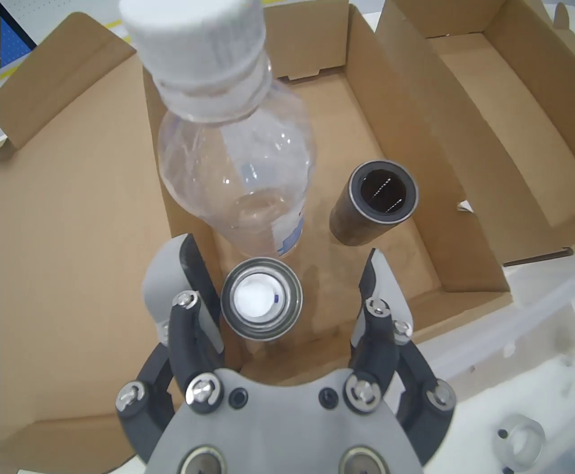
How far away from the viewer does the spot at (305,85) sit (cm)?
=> It's about 25.7 cm away.
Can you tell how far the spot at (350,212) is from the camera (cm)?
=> Close to 16.0 cm.
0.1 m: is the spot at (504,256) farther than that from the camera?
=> Yes.
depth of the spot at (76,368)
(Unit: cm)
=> I'd estimate 15.4 cm.
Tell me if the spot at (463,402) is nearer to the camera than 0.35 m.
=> Yes.
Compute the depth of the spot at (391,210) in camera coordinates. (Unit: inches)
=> Close to 6.3 in.
